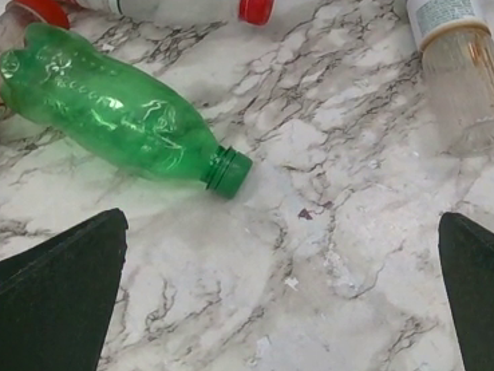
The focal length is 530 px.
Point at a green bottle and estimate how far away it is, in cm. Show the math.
Position in the image: (111, 107)
Edge pixels: (6, 52), (244, 178)
Span in pixels = sqrt((244 - 6)^2 + (178 - 52)^2) = 269 px
Actual span: about 15.8 cm
Depth = focal length * actual span / span in pixels = 530 * 15.8 / 269 = 31.1 cm
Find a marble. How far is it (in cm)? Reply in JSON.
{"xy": [281, 338], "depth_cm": 31.1}
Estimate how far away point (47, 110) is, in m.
0.310
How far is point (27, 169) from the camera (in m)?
0.344
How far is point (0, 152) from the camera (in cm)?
34.8
